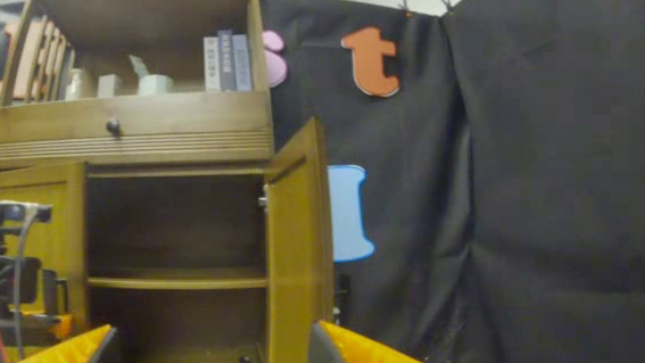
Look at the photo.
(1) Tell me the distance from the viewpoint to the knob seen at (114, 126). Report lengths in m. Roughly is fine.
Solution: 0.47
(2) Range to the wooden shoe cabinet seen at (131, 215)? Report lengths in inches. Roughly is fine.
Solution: 29
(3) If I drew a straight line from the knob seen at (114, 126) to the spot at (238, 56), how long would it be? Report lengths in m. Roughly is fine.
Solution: 0.35
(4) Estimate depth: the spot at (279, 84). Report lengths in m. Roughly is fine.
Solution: 0.88
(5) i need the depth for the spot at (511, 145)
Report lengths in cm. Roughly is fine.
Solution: 83
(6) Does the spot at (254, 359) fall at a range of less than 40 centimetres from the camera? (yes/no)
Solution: no
